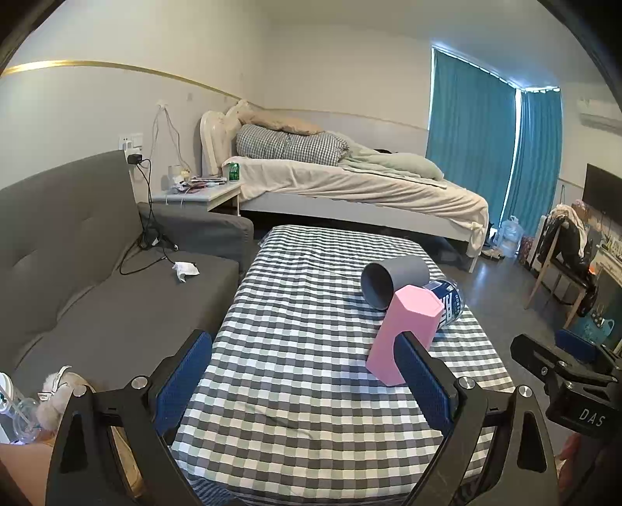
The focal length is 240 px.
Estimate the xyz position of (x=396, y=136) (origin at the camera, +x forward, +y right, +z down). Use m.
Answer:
(2.506, 1.174, -1.620)

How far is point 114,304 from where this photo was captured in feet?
1.830

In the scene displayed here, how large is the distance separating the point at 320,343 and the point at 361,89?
3111 millimetres

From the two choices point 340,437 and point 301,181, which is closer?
point 340,437

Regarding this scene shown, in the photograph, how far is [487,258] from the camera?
194.5 centimetres

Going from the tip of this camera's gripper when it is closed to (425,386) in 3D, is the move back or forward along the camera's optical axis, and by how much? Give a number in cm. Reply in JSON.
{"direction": "back", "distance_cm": 5.7}

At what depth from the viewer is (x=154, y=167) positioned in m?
1.045

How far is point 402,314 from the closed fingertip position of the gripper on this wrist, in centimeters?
11.7

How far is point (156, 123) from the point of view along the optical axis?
944 mm

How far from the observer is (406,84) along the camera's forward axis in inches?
85.22

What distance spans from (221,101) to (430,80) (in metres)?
2.629

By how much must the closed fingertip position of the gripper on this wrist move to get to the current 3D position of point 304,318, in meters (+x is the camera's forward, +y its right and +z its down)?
(0.186, 0.003, 0.036)

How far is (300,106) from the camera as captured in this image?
2.479 m

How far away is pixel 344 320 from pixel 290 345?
0.287 feet

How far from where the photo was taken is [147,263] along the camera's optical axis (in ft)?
2.562

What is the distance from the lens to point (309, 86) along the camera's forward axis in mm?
2341

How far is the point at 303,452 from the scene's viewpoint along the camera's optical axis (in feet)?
0.518

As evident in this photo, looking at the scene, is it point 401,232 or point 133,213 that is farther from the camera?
point 401,232

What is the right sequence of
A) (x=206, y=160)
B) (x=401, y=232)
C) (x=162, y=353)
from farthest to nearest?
(x=401, y=232) → (x=206, y=160) → (x=162, y=353)

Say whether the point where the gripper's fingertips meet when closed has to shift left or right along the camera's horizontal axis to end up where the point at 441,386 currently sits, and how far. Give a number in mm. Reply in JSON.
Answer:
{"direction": "right", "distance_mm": 48}

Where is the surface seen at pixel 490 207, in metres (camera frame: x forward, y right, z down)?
(2.691, 2.822, -0.880)

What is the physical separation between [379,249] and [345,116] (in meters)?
2.647

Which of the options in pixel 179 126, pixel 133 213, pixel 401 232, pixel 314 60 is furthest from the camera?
pixel 314 60

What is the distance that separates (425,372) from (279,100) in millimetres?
3191

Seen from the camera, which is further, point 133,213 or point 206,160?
point 206,160

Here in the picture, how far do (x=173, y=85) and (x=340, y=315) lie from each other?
1.528 metres

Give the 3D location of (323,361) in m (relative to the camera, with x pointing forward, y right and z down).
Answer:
(0.254, 0.024, 0.107)
